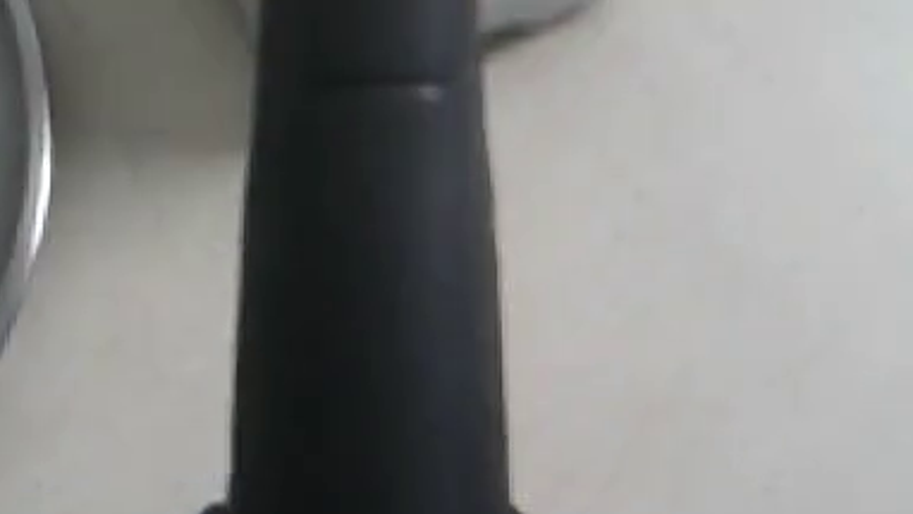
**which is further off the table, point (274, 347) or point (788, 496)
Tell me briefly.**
It's point (274, 347).

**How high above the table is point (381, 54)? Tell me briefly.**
It's 160 millimetres up.

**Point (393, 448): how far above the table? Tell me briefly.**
It's 160 millimetres up.

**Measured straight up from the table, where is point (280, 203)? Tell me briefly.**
Its height is 158 millimetres.

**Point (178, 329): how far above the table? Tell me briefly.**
It's 0 millimetres up.

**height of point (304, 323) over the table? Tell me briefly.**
Its height is 159 millimetres.

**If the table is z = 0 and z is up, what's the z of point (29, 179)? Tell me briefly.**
It's 17 millimetres up.

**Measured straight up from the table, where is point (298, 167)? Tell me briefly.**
It's 159 millimetres up.

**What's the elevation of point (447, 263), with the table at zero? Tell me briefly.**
Its height is 159 millimetres.

